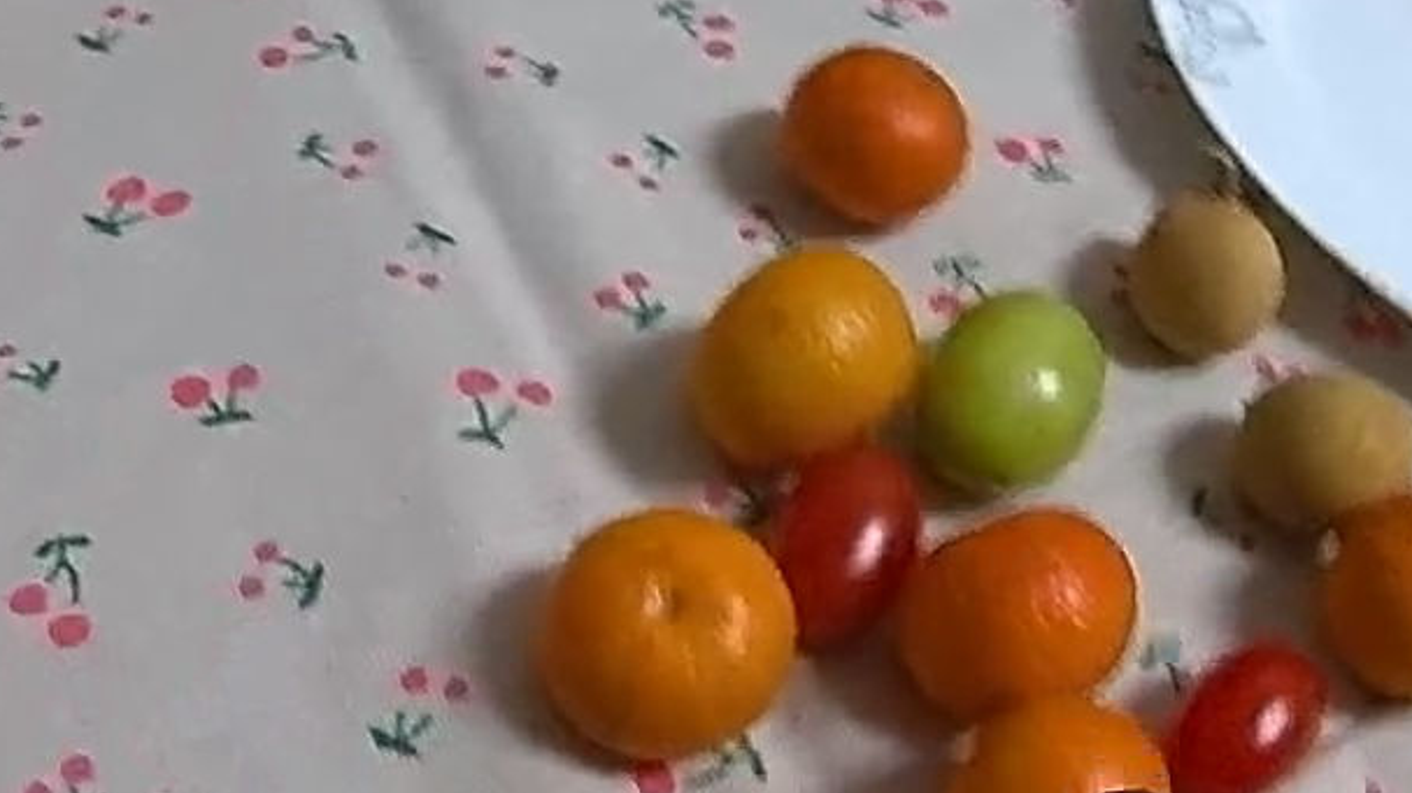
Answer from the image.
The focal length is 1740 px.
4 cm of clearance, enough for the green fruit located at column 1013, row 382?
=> Yes
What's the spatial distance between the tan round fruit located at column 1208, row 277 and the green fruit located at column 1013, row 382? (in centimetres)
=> 4.8
